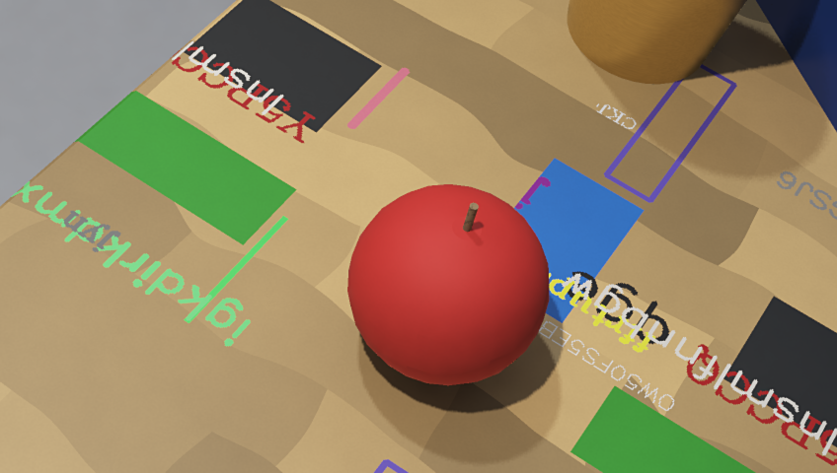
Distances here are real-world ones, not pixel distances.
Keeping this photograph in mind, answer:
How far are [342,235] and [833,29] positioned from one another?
200mm

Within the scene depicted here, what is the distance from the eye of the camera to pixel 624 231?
20.01 inches

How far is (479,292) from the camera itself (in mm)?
419

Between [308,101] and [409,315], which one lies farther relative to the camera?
[308,101]

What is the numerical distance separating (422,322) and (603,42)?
0.553 ft

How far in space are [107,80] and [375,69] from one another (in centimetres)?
103.6

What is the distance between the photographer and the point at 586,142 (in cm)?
53.0

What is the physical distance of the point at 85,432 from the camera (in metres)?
0.43

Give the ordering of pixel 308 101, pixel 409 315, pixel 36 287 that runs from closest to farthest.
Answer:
pixel 409 315
pixel 36 287
pixel 308 101

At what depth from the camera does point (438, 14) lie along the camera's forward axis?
0.56 meters

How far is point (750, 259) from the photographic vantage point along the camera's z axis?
51.0 cm

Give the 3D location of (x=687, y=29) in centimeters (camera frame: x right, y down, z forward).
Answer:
(9.4, -7.3, 52.5)

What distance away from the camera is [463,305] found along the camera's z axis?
418 millimetres

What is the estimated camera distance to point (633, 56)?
1.776ft

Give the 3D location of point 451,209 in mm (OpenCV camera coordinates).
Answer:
(9, -8, 430)

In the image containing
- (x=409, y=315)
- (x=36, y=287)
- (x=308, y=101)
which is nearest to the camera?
(x=409, y=315)

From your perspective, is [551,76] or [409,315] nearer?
[409,315]

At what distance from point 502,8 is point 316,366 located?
178 mm

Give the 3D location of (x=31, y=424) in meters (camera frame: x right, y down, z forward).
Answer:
(-0.110, 0.053, 0.426)

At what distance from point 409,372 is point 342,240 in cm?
6.6

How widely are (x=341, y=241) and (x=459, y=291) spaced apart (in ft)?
0.25

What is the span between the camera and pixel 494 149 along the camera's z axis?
0.52 metres
